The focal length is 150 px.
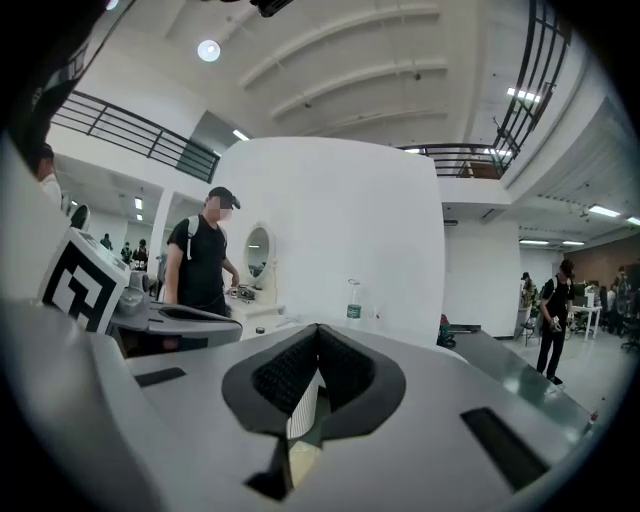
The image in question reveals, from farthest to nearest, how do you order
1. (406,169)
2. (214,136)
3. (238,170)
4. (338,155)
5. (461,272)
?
(214,136) > (461,272) > (238,170) > (338,155) > (406,169)

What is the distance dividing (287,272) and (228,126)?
5359 mm

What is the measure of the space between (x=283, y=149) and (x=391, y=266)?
1.769 meters

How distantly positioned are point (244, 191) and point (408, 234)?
6.575 ft

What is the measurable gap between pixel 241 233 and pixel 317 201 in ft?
3.560

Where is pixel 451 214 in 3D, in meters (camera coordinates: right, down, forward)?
(2.560, -0.784, 2.402)

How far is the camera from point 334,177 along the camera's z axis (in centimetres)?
119.6

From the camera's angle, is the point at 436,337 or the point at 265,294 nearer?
the point at 436,337

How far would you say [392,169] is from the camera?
0.985m

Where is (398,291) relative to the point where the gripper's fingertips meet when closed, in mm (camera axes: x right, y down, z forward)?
(481, 179, 760)

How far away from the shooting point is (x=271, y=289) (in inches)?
54.76

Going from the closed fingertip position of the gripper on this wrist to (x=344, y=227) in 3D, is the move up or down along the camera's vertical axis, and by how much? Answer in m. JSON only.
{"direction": "up", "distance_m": 0.248}

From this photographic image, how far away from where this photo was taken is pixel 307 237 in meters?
1.243

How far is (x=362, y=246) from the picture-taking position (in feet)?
3.296

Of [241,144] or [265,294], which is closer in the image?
[265,294]

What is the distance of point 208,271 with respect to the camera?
92.1cm

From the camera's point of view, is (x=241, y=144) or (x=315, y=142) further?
(x=241, y=144)

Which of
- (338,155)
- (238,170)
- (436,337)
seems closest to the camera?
(436,337)

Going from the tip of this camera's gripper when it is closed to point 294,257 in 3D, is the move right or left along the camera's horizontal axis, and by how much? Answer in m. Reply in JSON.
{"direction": "left", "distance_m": 0.235}

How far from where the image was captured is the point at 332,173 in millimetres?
1211

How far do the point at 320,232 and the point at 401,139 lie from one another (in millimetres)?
5188

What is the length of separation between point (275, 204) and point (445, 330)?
3056 mm

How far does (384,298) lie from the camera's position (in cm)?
89.1

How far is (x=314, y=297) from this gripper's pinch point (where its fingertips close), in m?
1.077

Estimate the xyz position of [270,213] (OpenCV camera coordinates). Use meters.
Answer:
(-0.542, -0.428, 1.516)

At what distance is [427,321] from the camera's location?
2.553 ft

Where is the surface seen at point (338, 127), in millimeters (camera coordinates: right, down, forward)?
(514, -3962, 3900)
